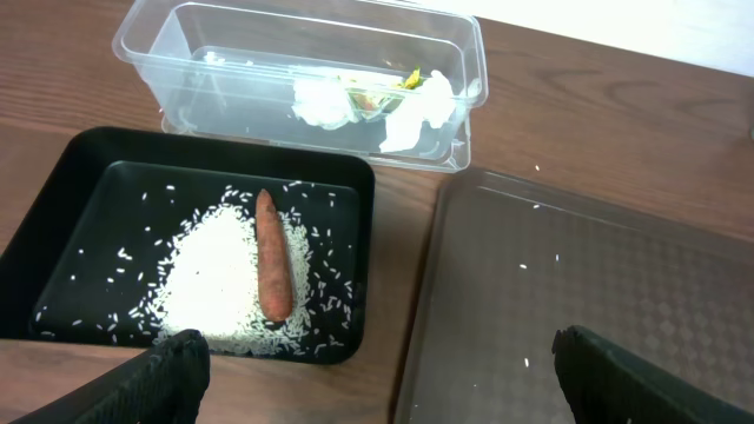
**Question:** How wide is the orange carrot located at (276, 289), so I know how far to open the claw, in millimeters?
**Answer:** 23 millimeters

